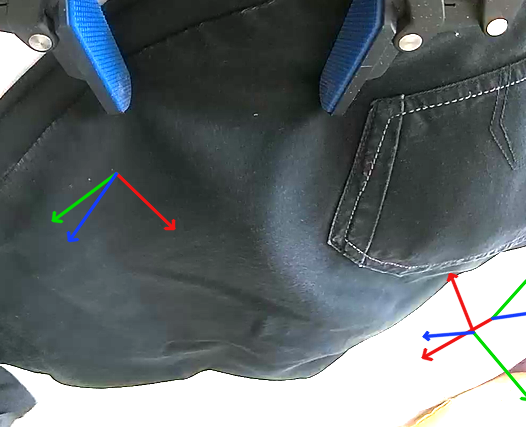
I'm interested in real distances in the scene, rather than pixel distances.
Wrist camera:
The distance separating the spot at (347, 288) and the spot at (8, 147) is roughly 19 cm.
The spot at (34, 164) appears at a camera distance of 12 cm.
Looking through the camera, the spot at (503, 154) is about 13 cm away.
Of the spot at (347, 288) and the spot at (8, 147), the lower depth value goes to the spot at (8, 147).
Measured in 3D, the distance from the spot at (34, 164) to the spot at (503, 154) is 23 cm.
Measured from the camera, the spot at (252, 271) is 16 cm away.
